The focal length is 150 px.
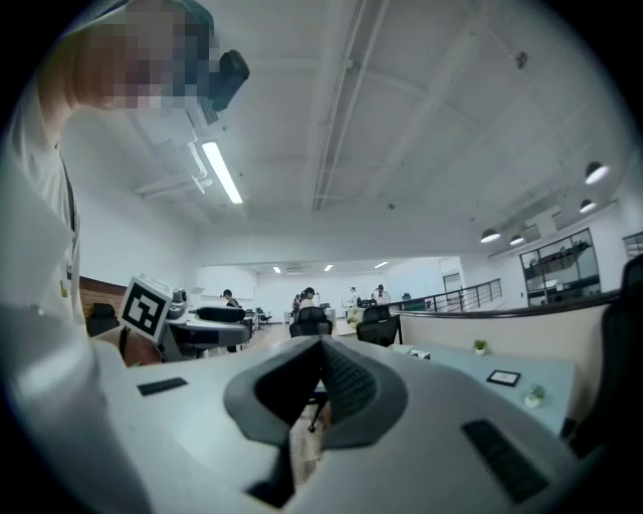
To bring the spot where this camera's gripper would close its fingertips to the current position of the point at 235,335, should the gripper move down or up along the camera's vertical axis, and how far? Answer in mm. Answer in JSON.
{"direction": "down", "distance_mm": 57}

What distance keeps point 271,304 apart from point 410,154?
5420 millimetres

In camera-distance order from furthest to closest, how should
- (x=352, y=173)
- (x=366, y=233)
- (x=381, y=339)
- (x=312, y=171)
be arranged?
(x=366, y=233), (x=352, y=173), (x=312, y=171), (x=381, y=339)

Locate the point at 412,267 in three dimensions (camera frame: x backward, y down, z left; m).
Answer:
(-5.075, 0.318, -3.285)

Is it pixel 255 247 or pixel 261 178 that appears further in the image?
pixel 255 247

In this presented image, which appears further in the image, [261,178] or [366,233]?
[366,233]

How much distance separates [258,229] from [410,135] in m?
3.479

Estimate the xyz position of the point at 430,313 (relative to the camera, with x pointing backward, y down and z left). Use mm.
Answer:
(-1202, 515, -1011)

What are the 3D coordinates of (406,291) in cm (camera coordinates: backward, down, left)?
(-482.5, 114.2, -291.1)

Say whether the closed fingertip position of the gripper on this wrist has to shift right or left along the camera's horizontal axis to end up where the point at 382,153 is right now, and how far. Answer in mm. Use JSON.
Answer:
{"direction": "right", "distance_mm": 1061}

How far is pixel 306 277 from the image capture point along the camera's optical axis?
5.060m

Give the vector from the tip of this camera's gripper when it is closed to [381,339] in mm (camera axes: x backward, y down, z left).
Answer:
(-1362, 824, -641)

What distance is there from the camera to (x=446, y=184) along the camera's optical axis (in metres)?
2.840

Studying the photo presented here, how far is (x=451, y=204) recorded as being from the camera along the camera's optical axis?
359.6cm

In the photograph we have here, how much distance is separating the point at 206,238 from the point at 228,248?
2.182 feet

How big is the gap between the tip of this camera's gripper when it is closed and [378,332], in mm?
1637

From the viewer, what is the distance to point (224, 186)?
5.783ft

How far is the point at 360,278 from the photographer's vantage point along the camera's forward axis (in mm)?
5104

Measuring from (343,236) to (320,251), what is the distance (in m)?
0.635

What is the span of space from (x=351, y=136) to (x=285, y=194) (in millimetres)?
1692

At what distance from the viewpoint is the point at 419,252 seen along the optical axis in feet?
12.008

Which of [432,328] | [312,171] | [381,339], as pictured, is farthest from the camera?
[312,171]

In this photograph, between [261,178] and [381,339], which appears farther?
[261,178]

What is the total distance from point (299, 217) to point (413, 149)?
2710 millimetres

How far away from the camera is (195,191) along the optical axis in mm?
2161

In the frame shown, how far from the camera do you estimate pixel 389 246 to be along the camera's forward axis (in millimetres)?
3576

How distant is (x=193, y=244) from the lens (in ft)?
9.389
